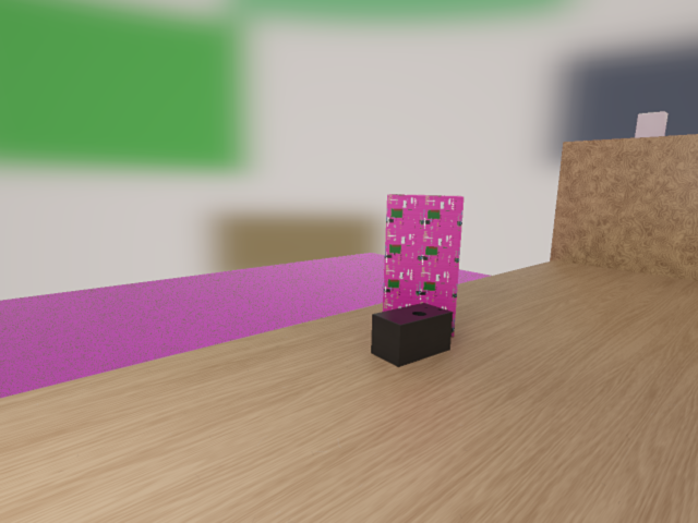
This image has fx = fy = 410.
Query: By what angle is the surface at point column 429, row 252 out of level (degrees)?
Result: Approx. 90°
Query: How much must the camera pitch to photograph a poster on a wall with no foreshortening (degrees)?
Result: Approx. 10°
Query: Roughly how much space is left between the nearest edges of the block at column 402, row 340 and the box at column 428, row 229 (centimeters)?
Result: Approx. 1.8 cm
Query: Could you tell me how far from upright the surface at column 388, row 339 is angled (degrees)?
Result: Approx. 0°
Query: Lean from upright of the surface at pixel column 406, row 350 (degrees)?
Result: Approx. 0°
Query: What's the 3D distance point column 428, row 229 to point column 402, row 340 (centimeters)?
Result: Approx. 18.9 cm
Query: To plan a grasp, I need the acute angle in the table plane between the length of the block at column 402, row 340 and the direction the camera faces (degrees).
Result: Approx. 52°
